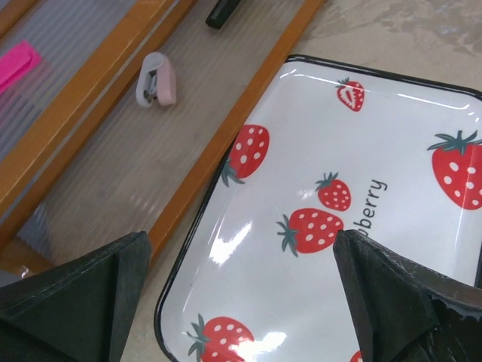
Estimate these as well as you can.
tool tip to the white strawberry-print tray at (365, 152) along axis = 18 cm
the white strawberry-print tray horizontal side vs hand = Right
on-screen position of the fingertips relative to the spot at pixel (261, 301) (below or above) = Above
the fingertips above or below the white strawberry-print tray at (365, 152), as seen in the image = Below
